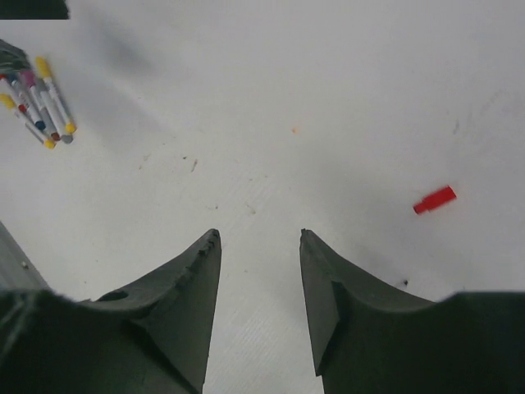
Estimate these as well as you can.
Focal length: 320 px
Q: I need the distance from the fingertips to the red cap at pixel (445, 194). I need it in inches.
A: 7.8 inches
